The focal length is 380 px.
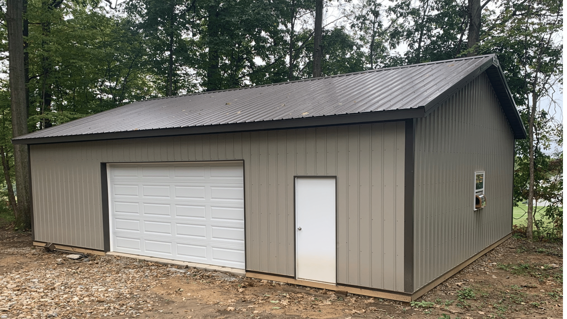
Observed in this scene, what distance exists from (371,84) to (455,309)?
4054mm

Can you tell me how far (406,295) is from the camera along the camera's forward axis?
504cm

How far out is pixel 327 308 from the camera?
4887 mm

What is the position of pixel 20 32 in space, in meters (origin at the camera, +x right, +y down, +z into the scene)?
(-7.84, -3.79, 11.23)

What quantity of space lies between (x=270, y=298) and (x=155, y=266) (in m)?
2.91

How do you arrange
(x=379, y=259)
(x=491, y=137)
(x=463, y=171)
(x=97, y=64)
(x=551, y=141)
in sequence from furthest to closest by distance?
(x=97, y=64) > (x=551, y=141) > (x=491, y=137) > (x=463, y=171) > (x=379, y=259)

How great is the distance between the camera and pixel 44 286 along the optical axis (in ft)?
19.5

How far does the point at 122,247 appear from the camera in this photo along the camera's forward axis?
8.09m

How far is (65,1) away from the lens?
15898mm

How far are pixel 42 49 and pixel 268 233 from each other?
12951 millimetres

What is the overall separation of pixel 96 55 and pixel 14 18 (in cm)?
369

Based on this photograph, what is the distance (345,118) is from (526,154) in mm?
9730

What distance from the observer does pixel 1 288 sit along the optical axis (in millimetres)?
5836

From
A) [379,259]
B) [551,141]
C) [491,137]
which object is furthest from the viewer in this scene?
[551,141]

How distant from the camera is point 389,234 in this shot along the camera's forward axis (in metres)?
5.15

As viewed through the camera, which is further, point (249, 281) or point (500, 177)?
point (500, 177)

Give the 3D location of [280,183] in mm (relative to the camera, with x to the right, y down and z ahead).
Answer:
(-42, 390, 6023)

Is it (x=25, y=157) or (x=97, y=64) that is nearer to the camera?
(x=25, y=157)

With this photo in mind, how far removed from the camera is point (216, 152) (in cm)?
673

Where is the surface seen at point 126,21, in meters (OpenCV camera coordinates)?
(-6.76, -5.93, 16.25)

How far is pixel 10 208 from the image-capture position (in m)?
15.5

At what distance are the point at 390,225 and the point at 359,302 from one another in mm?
1124

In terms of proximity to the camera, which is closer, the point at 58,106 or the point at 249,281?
the point at 249,281
